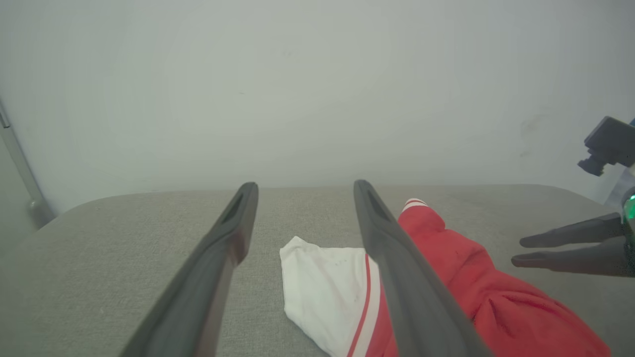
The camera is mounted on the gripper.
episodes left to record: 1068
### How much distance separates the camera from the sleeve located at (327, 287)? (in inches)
The camera sees the sleeve located at (327, 287) at a depth of 10.2 inches.

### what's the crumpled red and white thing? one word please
clothing

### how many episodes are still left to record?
1068 episodes

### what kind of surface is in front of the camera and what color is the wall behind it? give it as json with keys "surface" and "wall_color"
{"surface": "grey table", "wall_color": "white"}

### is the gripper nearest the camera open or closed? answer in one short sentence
it's open, with its two fingers spread apart.

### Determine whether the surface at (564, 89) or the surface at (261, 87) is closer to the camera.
Between the surface at (261, 87) and the surface at (564, 89), the nearer to the camera turns out to be the surface at (261, 87).

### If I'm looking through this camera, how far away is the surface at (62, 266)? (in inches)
The surface at (62, 266) is at a depth of 10.9 inches.

